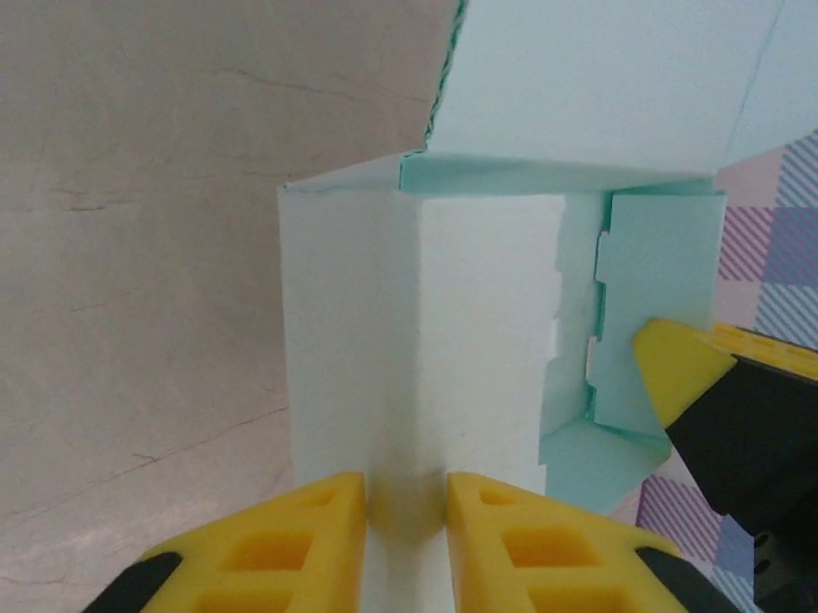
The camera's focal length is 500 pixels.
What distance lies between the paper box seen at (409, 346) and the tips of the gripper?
Roughly 2.9cm
